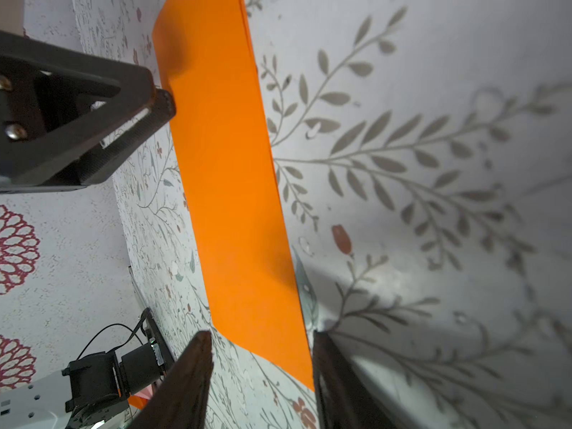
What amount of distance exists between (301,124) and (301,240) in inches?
1.60

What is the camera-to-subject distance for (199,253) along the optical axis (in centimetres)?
18.4

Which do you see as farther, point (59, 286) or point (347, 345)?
point (59, 286)

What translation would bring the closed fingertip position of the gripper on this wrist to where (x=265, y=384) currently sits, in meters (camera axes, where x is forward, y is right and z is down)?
(0.053, -0.002, 0.048)

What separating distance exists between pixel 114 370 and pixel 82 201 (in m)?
0.39

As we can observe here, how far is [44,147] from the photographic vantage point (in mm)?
99

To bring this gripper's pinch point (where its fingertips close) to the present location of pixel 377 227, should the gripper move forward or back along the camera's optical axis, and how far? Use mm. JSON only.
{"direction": "back", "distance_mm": 24}

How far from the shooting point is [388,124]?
0.06 meters

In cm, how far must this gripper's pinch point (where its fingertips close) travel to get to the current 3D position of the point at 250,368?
8.3

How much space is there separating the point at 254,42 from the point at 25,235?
2.305 feet

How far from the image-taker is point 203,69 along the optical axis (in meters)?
0.12

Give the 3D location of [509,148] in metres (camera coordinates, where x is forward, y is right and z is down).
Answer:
(0.049, 0.041, -0.012)

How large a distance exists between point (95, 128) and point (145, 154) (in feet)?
0.50

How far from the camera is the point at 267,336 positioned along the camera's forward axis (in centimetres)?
13.2

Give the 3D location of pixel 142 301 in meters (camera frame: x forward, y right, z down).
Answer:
(0.547, -0.344, 0.194)

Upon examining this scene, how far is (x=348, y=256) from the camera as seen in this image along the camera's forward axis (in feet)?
0.27

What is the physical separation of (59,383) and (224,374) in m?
0.30

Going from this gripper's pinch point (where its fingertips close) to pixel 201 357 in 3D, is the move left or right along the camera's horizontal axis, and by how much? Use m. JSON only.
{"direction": "left", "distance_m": 0.019}

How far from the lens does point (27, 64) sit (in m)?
0.10

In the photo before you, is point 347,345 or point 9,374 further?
point 9,374

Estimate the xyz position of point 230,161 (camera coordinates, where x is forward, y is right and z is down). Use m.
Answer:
(0.121, -0.029, -0.026)

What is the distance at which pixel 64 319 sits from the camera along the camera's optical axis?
22.03 inches

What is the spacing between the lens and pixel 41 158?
0.322 ft

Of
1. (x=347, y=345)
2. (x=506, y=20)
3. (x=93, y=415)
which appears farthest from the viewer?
(x=93, y=415)

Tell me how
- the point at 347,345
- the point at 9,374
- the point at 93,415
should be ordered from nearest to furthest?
the point at 347,345
the point at 93,415
the point at 9,374

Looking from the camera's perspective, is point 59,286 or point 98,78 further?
point 59,286
